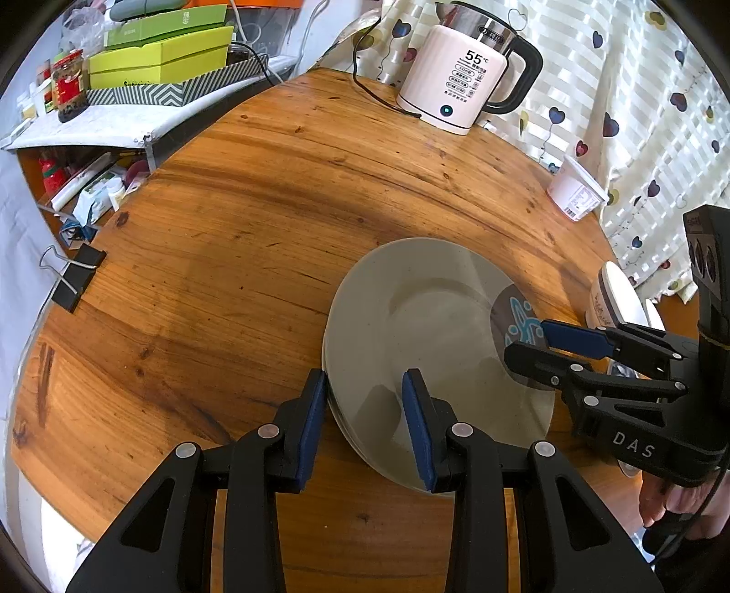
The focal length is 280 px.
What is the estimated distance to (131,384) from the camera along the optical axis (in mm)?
109

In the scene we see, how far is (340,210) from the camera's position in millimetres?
212

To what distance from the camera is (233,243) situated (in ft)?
0.56

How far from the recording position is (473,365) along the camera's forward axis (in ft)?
0.51

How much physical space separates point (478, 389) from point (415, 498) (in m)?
0.07

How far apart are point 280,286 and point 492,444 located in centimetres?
14.1

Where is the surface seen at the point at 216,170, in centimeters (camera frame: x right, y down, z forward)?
(-12.7, -11.6, 19.8)

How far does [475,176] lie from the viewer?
32.5 cm

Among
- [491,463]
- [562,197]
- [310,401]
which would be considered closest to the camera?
[491,463]

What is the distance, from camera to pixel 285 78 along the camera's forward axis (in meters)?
0.46

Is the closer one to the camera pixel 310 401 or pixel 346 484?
pixel 310 401

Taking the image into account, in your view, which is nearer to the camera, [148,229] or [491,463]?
[491,463]

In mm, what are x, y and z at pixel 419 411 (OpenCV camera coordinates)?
(19, 36, 90)

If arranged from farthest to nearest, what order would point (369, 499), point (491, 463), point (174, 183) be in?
1. point (174, 183)
2. point (369, 499)
3. point (491, 463)

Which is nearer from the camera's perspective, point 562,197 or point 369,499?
point 369,499

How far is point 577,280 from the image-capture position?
0.964ft

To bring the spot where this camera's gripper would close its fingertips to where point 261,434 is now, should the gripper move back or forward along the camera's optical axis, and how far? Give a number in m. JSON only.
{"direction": "back", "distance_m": 0.056}

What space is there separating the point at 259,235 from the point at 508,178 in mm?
396

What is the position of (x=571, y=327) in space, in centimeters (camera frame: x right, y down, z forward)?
(13.9, 1.5, 14.9)

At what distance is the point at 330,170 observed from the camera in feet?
0.77

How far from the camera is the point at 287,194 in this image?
0.20 m

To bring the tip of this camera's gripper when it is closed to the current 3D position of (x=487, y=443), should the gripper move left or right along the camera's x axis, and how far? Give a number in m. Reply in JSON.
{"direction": "right", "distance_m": 0.037}

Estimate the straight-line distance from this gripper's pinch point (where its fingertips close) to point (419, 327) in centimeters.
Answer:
4.7

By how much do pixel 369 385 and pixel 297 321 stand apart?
0.06m

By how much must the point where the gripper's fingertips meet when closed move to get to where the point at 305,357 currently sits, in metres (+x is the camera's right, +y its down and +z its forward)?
(-0.031, -0.006, 0.019)

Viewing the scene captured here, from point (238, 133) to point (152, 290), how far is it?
196mm

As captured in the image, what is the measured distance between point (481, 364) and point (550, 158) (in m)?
0.72
